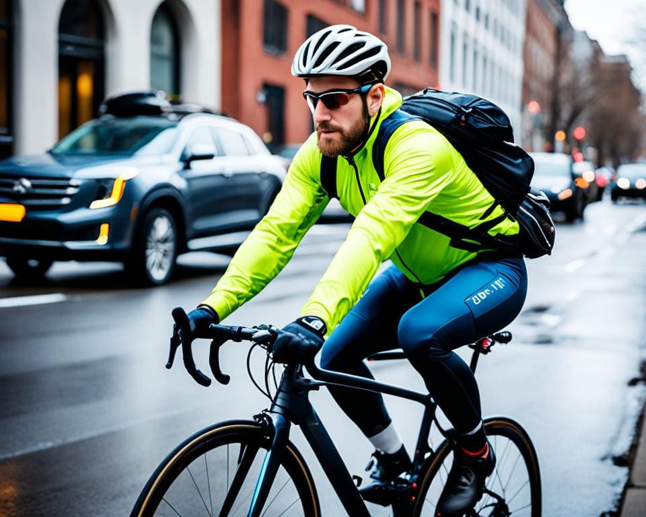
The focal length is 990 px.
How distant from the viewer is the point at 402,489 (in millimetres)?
3375

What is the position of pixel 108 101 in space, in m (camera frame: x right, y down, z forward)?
(-2.82, -2.06, 13.04)

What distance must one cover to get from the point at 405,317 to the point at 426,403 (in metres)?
0.38

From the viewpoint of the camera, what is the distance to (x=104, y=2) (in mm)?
21203

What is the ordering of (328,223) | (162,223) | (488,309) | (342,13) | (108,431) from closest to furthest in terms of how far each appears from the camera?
(488,309)
(108,431)
(162,223)
(328,223)
(342,13)

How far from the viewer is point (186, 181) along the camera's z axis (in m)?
11.5

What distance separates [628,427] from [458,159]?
3195mm

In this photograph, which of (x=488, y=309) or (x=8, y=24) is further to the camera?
(x=8, y=24)

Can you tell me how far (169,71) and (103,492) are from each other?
69.4ft

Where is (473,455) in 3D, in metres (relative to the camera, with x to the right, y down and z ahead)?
(0.51, 0.67, 3.37)

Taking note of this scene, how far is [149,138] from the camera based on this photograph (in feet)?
38.2

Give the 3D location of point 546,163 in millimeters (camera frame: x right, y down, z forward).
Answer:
(5753, -2431, 25578)

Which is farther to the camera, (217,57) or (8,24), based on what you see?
(217,57)

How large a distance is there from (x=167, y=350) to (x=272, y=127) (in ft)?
73.6

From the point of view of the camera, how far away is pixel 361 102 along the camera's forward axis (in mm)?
2973

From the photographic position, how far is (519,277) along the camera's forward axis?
3373mm

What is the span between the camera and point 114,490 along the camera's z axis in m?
4.39

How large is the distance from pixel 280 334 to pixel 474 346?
4.05 feet

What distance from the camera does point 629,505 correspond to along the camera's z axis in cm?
428

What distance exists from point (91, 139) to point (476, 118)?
9.43m

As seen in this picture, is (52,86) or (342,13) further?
(342,13)

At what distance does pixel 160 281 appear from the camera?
11.0m

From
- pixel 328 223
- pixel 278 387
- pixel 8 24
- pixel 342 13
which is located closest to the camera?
pixel 278 387
